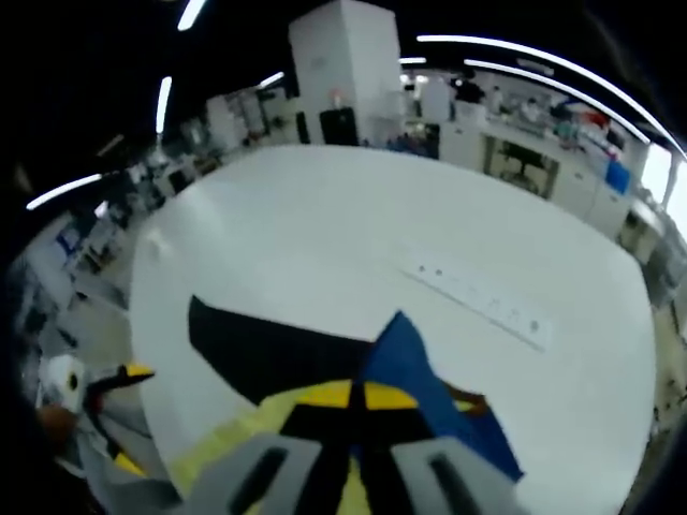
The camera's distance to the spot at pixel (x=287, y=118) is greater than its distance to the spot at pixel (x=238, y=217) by 3686 mm.
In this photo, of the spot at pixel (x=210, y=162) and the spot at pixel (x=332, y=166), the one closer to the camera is the spot at pixel (x=332, y=166).
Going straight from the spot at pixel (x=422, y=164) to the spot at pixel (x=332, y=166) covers 364 mm.
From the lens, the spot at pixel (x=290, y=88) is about 2122 mm away.
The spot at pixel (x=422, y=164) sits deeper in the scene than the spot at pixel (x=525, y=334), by 504 mm.
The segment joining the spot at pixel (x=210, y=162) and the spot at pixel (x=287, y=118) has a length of 2117 mm.
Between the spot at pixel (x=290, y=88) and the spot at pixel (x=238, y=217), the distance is 2758 mm.
